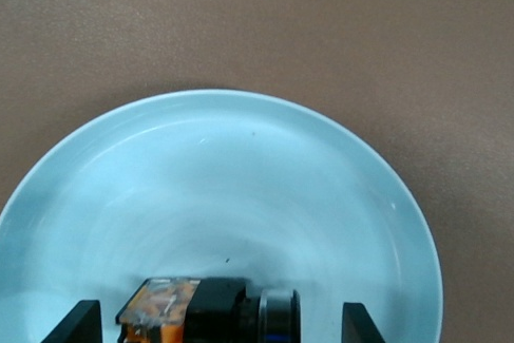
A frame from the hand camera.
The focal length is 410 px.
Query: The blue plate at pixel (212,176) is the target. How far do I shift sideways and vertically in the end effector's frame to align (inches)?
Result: left 0.2 inches; up 2.3 inches
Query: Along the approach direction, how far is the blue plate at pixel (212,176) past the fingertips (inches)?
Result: approximately 0.4 inches
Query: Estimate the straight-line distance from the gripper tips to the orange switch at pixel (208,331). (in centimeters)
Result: approximately 1.7 centimeters
